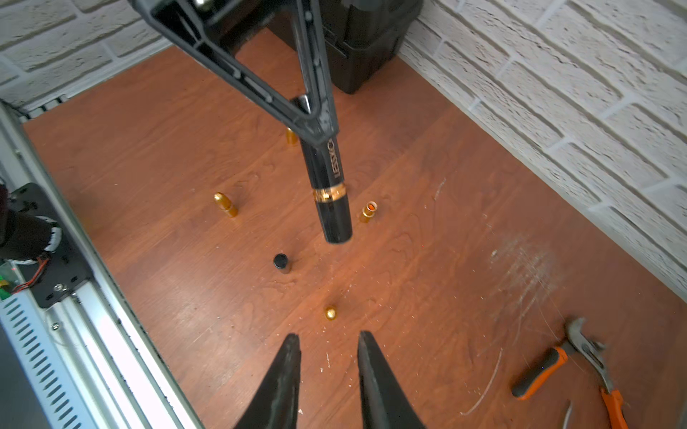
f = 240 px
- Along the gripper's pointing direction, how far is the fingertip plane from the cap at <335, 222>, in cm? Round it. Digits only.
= 7
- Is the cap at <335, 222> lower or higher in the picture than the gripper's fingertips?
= higher
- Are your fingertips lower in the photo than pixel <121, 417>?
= no
